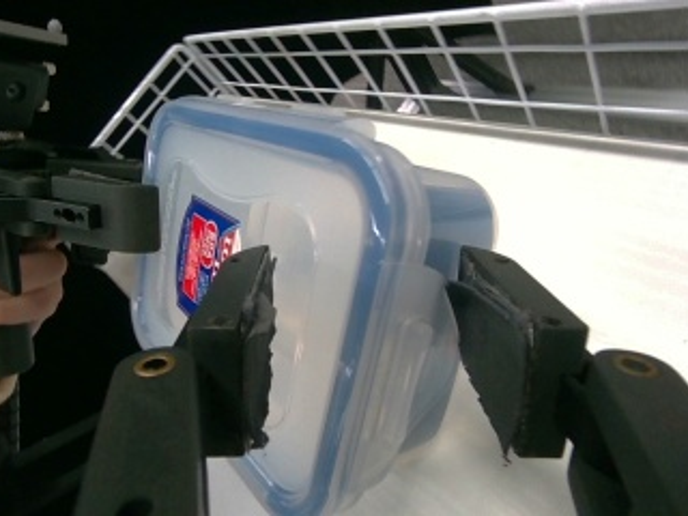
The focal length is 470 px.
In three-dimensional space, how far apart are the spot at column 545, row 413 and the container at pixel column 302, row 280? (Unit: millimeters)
49 mm

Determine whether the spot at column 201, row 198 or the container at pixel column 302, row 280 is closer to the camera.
The container at pixel column 302, row 280

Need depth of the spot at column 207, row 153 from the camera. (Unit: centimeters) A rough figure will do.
14 cm

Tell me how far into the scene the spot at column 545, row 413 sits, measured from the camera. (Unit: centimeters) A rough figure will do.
7 cm

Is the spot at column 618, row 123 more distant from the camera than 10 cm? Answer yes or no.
Yes

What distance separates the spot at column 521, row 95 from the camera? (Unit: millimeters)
175 mm

